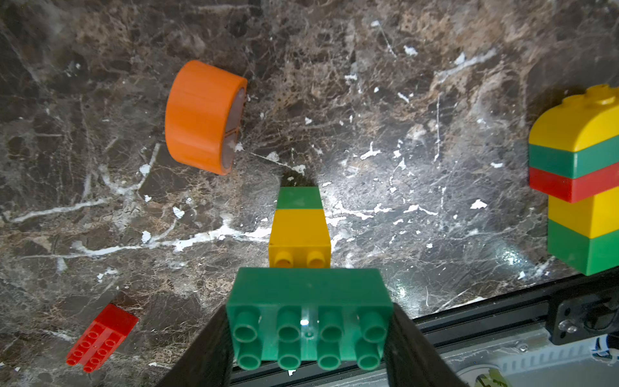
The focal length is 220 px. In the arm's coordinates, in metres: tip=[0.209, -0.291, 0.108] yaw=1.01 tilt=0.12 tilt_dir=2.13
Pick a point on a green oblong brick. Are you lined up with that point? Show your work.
Green oblong brick: at (295, 196)
Spot straight below the gripper: (307, 316)
Offset right in the picture ≈ -0.004 m
Offset up in the picture ≈ 0.025 m
Picture right, in the arm's axes = (cos(yaw), sin(yaw)) = (cos(1.01), sin(1.01)) = (0.532, 0.847)
Picture up, in the arm's axes = (-sin(yaw), cos(yaw)) = (-0.847, 0.532)
Move = offset right · picture right + offset up · picture up = -0.004 · (0.532, 0.847) + 0.025 · (-0.847, 0.532) = (-0.023, 0.010) m
New position = tip + move = (0.209, -0.291) + (-0.023, 0.010) = (0.186, -0.281) m
Distance to move = √((-0.023)² + 0.010²) = 0.025 m
Lined up (within 0.02 m)? 0.025 ≥ 0.02, so no
